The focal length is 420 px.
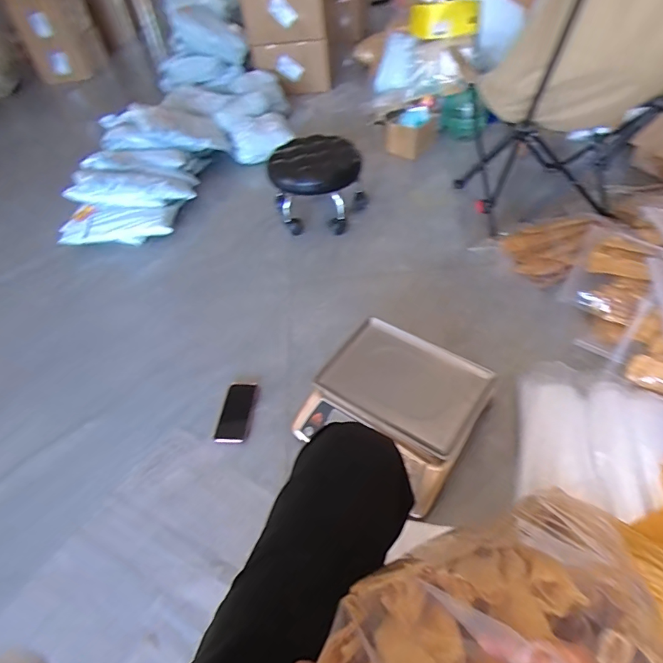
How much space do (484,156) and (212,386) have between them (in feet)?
3.446

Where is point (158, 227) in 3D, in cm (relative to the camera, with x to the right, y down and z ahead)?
(-58.8, -35.6, 144.2)

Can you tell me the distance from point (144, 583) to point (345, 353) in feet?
1.924

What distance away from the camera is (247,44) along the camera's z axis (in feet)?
6.317

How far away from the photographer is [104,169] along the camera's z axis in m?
1.337

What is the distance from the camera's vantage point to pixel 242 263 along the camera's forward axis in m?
1.401

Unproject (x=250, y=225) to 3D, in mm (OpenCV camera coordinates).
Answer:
(-287, -374, 1497)

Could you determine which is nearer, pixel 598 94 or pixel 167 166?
pixel 598 94

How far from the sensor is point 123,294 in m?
1.337

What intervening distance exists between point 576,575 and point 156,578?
2.364 feet

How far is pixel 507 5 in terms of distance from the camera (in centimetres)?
154.2

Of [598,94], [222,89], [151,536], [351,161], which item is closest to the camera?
[151,536]

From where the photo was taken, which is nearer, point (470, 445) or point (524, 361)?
point (470, 445)

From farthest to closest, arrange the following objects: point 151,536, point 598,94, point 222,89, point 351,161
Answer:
point 222,89, point 351,161, point 598,94, point 151,536

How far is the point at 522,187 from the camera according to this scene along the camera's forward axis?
5.070ft

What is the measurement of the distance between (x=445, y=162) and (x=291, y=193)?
670mm

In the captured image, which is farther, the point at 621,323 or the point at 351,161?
the point at 351,161

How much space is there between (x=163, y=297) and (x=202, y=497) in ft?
2.238

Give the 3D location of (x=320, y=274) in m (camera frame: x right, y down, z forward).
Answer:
(-0.034, -0.176, 1.300)

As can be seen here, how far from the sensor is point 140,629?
0.724 m

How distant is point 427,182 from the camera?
1.583 metres

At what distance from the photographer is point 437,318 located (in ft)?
3.770

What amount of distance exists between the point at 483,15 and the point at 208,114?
1141mm
